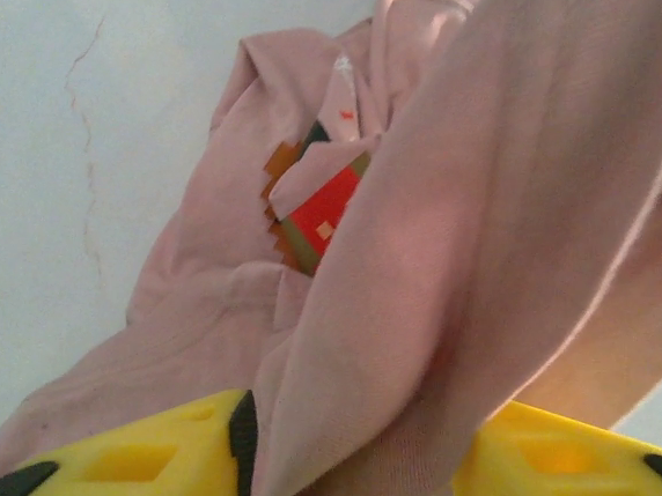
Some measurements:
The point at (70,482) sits 6.1 cm from the camera.
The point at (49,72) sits 33.3 cm from the camera.
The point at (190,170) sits 30.6 cm from the camera.
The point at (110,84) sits 32.9 cm from the camera.
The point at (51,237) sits 28.9 cm from the camera.
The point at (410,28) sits 31.4 cm from the camera.
